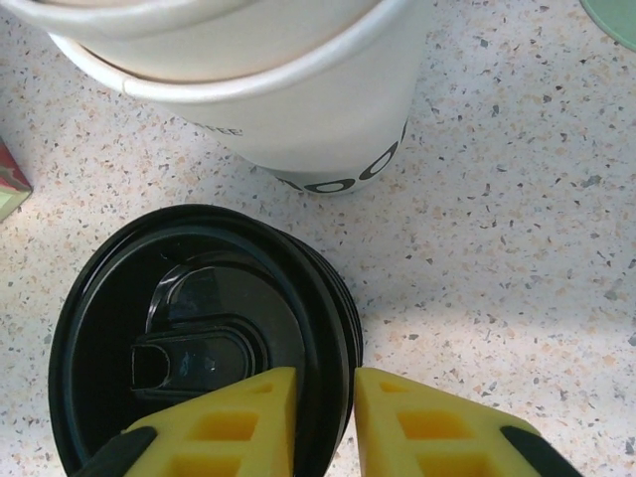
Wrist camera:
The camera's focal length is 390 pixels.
From where the camera sits, does the point at (228,109) lie nearer than the top lid near (189,318)?
Answer:
Yes.
In this photo, does the point at (188,336) lie less than 270 millimetres from the point the shot was taken from?
Answer:
Yes.
Answer this for the image: the point at (533,54) closer to the camera than the point at (34,274)?
Answer:
Yes.
